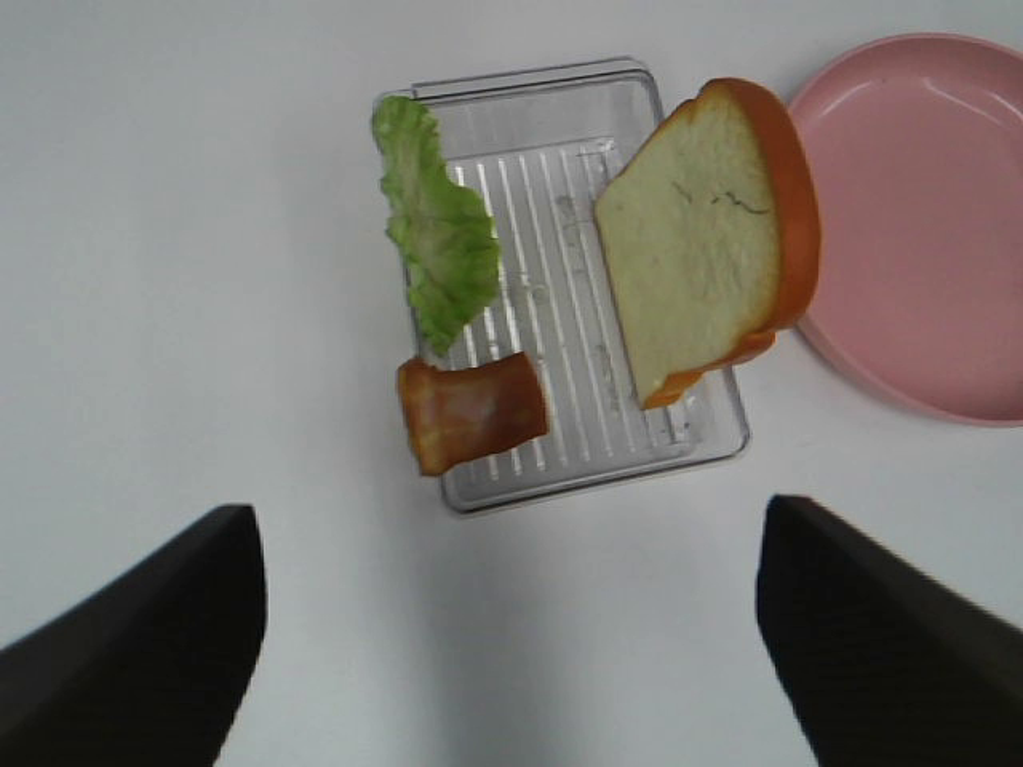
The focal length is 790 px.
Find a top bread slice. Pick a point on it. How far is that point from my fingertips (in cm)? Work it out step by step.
Where the fingertips would meet: at (508, 556), depth ≈ 12.1 cm
Top bread slice: at (708, 224), depth ≈ 30.3 cm
Ahead = object depth − fingertip depth = 30.3 − 12.1 = 18.2 cm
Right of the fingertips ≈ 7.7 cm
Down from the fingertips ≈ -7.9 cm
Total distance = √(ahead² + right² + down²) = √(18.2² + 7.7² + (-7.9)²) = 21.3 cm
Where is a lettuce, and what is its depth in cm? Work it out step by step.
Location: (438, 224)
Edge pixels: (398, 96), (469, 320)
Span in the image = √((469 − 398)² + (320 − 96)²) = 235 px
Actual span ≈ 10.8 cm
Depth = focal length × actual span / span in the image = 790 × 10.8 / 235 = 36.3 cm
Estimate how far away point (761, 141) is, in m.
0.272
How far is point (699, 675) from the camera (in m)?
0.354
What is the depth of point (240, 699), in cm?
11.1
